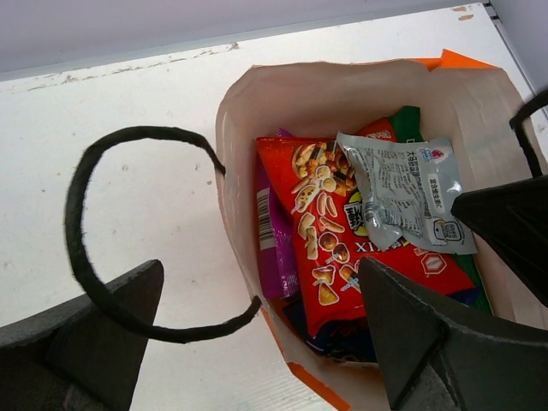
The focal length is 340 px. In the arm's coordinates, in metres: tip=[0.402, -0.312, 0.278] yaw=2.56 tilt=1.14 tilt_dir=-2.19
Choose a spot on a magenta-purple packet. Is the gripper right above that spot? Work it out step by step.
Magenta-purple packet: at (276, 254)
Where the gripper would land: (247, 293)
Offset right in the picture ≈ 0.014 m
Offset up in the picture ≈ 0.017 m
Picture right, in the arm's axes = (cos(yaw), sin(yaw)) = (cos(2.56), sin(2.56)) = (-0.836, 0.549)
Picture up, in the arm's axes = (-sin(yaw), cos(yaw)) = (-0.549, -0.836)
Move = offset right × picture right + offset up × picture up = 0.014 × (-0.836, 0.549) + 0.017 × (-0.549, -0.836) = (-0.021, -0.007) m
New position = tip + move = (0.402, -0.312) + (-0.021, -0.007) = (0.381, -0.319) m
Distance to move = √((-0.021)² + (-0.007)²) = 0.022 m
Lined up (within 0.02 m)? 0.022 ≥ 0.02, so no
